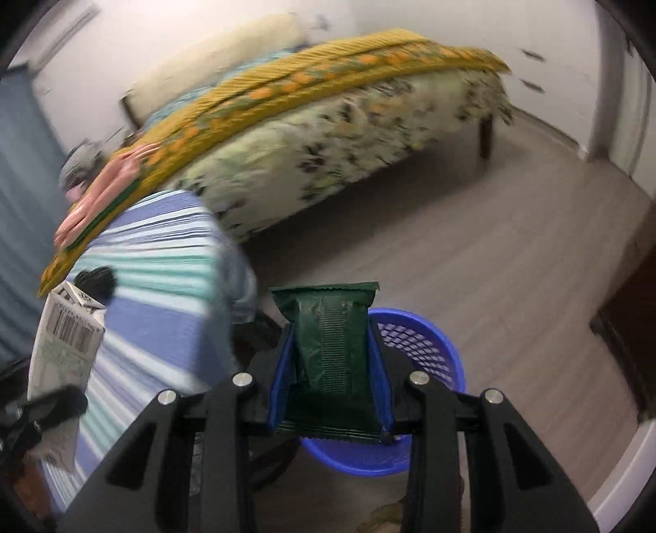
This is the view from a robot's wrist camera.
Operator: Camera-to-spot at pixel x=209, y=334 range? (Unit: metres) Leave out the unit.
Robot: 0.209
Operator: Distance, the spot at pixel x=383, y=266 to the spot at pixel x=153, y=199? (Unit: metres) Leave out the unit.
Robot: 0.628
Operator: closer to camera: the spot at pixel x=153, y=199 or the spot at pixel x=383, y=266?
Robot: spot at pixel x=153, y=199
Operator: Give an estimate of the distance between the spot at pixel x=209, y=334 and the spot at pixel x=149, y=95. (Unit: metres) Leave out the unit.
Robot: 2.417
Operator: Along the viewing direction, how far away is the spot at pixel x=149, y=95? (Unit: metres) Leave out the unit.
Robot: 1.350
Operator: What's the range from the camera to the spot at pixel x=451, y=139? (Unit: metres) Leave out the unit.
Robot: 1.022
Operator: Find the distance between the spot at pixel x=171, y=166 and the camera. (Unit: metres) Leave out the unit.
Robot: 0.473
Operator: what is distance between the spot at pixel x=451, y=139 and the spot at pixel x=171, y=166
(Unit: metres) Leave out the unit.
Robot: 1.197
